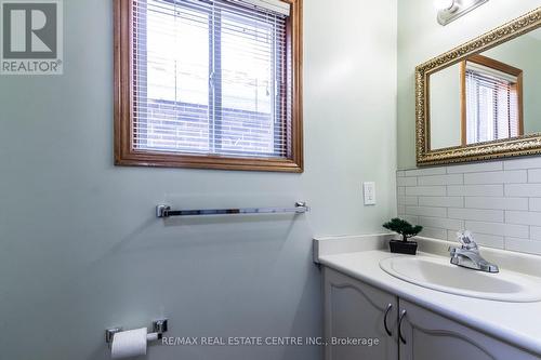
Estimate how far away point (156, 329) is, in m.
0.974
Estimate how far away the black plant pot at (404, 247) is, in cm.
125.8
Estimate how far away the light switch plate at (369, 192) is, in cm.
139.7
